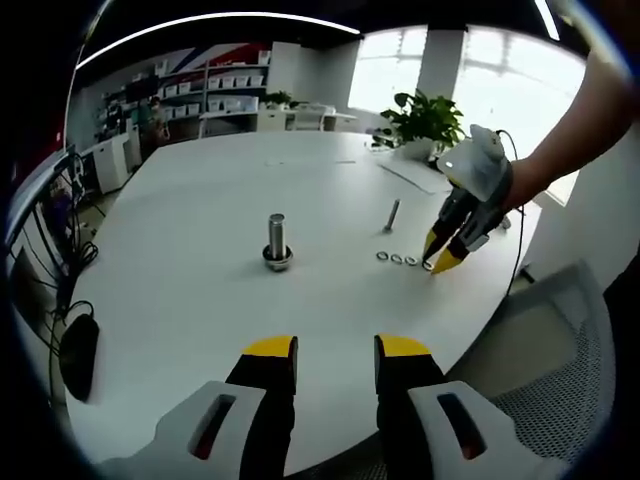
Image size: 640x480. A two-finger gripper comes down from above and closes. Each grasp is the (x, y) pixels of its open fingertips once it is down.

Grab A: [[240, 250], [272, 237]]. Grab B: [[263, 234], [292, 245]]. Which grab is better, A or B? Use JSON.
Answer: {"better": "B", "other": "finger_hits_object"}

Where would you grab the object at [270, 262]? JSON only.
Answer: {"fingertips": [[262, 247], [292, 234]]}

